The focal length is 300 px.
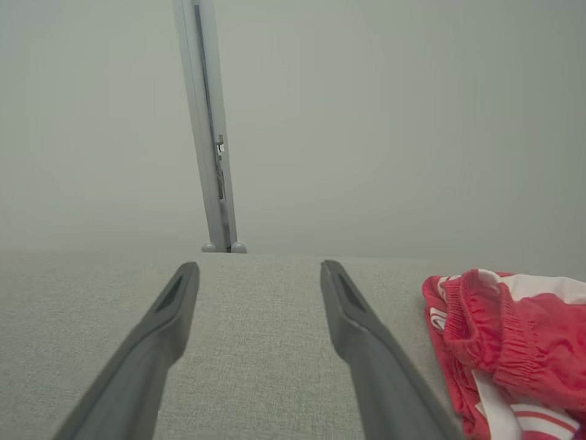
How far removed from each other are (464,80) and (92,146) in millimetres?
776

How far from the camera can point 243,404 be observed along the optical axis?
21.0cm

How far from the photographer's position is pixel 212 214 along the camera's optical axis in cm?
71.2

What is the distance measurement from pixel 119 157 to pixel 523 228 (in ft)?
2.89

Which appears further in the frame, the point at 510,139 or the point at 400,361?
the point at 510,139

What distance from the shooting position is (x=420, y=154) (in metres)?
0.61

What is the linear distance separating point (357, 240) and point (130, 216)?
0.56 m

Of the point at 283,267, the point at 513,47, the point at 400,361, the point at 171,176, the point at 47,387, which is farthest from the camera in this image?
the point at 171,176

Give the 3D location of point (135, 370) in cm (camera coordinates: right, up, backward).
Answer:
(-3.4, -3.3, -6.1)

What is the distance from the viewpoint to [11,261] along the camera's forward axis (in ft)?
1.39

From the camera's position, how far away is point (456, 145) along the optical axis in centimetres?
59.7

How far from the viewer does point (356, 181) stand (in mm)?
646

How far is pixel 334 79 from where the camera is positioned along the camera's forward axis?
56.9 centimetres

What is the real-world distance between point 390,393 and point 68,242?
0.96m

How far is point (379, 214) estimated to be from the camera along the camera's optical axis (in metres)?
0.67

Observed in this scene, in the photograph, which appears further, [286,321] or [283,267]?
[283,267]

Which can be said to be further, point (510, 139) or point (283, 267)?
point (510, 139)

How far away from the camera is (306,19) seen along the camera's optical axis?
1.741ft

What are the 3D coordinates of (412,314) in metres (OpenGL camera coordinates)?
(0.114, -0.092, -0.306)

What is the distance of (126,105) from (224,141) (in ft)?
0.75

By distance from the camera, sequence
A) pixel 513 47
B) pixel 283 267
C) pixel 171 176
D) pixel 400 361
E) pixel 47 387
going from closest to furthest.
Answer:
1. pixel 400 361
2. pixel 47 387
3. pixel 283 267
4. pixel 513 47
5. pixel 171 176

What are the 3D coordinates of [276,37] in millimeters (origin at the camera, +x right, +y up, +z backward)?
(-31, 335, -546)

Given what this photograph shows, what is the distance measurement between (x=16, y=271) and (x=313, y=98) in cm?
58.3
